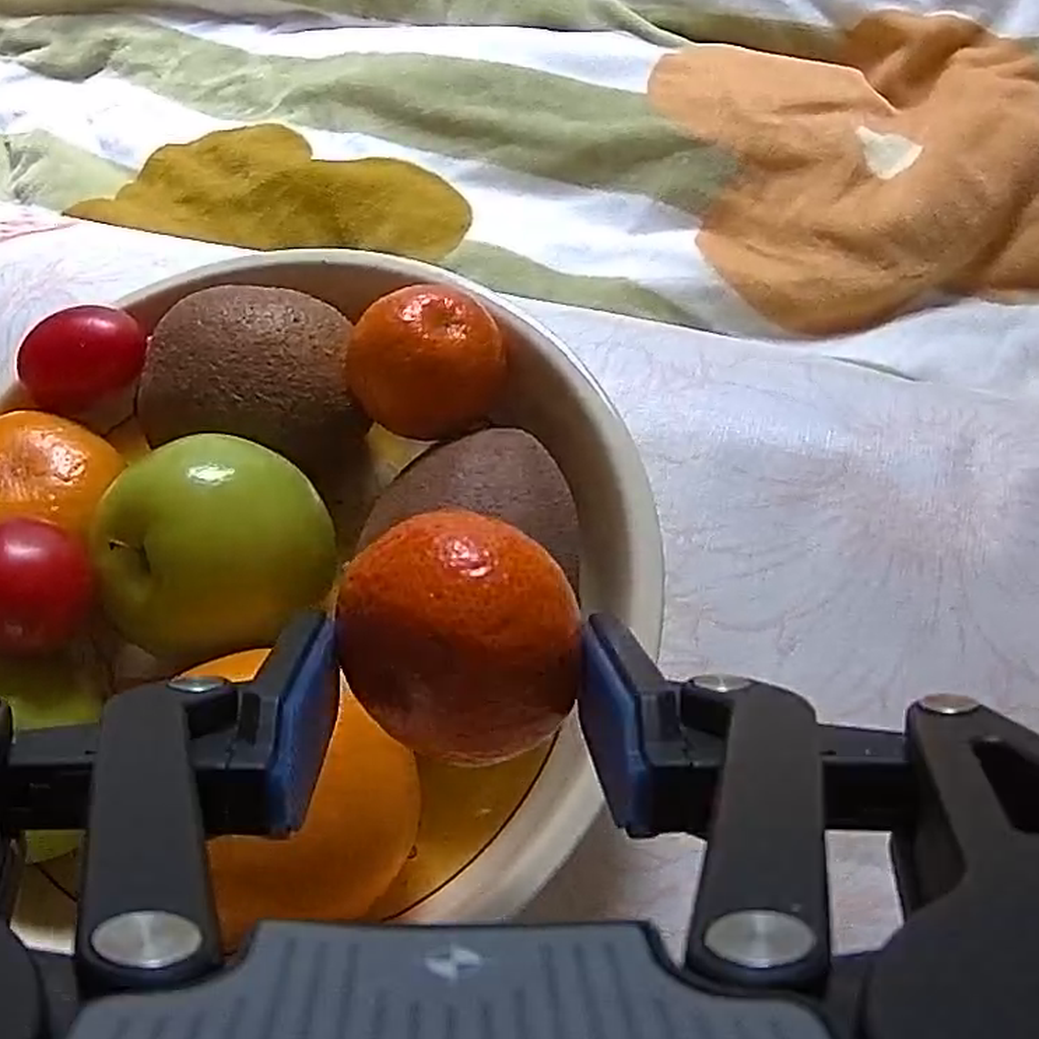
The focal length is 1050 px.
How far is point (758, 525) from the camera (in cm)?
25.0
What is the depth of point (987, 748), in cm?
8.1
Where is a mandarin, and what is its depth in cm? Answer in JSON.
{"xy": [460, 625], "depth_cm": 13.1}
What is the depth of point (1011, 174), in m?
0.50
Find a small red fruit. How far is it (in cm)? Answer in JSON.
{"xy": [25, 588], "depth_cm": 20.6}
